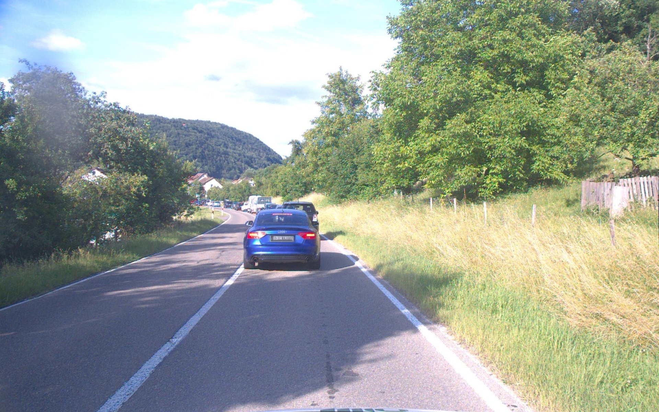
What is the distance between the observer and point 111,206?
20.0 metres

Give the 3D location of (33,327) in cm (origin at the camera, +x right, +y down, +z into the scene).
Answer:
(-370, 146, 680)

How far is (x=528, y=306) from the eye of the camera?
7.89 metres

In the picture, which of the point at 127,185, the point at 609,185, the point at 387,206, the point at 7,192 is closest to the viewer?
the point at 7,192

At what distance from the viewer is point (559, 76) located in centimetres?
2434

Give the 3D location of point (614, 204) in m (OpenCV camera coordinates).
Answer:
(7.94, 0.05, 15.72)

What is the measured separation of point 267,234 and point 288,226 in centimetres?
50

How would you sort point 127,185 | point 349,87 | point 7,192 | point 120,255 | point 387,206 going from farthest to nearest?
1. point 349,87
2. point 387,206
3. point 127,185
4. point 120,255
5. point 7,192

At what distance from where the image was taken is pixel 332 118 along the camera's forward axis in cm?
6006

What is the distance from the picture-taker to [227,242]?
21.8 metres

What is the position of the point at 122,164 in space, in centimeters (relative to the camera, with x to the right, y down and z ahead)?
(-929, -158, 2420)

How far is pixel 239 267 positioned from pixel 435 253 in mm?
5051

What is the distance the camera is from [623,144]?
15931 millimetres

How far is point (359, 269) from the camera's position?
13.4m

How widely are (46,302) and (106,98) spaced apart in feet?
57.9

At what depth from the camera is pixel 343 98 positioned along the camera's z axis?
57.9m

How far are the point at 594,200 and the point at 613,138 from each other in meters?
1.96

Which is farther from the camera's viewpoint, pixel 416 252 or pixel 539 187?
pixel 539 187

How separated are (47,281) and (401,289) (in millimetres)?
6454

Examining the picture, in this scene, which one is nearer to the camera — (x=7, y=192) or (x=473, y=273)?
(x=473, y=273)

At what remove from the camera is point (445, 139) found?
23372mm

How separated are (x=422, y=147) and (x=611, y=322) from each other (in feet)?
62.5

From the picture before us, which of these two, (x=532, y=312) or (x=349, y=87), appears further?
(x=349, y=87)
